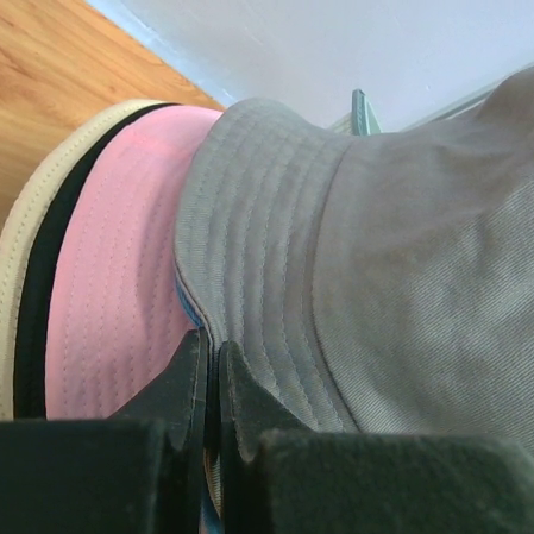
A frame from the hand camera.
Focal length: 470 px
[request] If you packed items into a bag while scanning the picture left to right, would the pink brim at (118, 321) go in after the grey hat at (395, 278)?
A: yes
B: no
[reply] B
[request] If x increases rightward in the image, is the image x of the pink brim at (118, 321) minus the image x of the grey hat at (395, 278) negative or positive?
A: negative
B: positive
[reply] A
